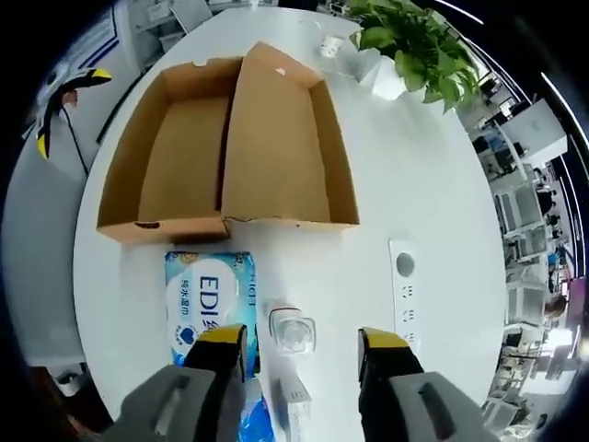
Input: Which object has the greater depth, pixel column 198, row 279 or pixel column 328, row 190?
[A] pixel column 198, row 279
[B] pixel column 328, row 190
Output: [B] pixel column 328, row 190
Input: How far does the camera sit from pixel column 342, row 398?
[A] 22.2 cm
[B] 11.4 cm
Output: [A] 22.2 cm
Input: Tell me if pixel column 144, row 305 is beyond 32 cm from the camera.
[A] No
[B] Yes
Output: [A] No
